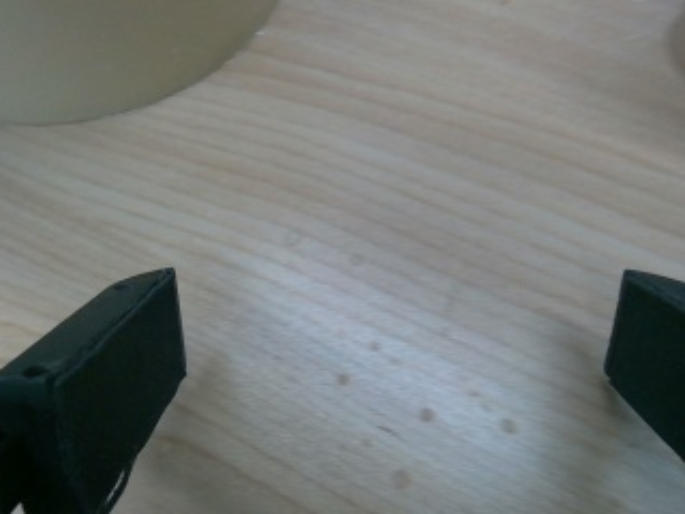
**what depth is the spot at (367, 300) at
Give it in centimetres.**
11.2 centimetres

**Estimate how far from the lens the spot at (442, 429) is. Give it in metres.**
0.098 metres

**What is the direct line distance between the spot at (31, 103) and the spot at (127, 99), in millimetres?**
26 millimetres

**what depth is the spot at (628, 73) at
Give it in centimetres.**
14.2 centimetres

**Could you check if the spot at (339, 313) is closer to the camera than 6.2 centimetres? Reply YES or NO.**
NO

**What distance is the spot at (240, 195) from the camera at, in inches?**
5.0 inches

